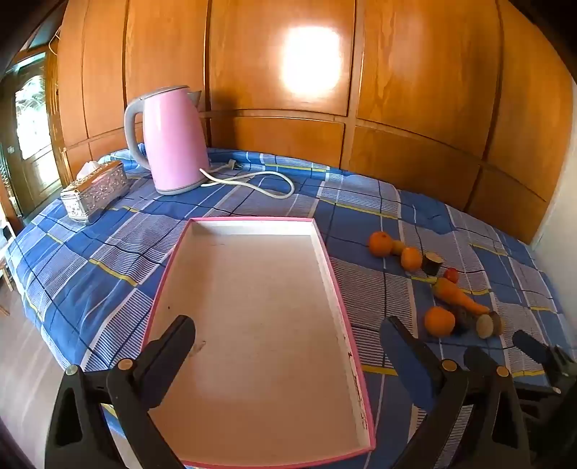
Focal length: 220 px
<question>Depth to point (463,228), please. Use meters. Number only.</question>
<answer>0.398</answer>
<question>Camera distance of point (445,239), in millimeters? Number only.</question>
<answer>366</answer>
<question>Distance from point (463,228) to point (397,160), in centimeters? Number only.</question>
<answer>23.5</answer>
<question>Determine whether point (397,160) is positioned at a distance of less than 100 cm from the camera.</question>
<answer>Yes.</answer>
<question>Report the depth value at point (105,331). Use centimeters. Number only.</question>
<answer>17.9</answer>
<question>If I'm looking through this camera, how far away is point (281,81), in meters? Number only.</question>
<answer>0.418</answer>
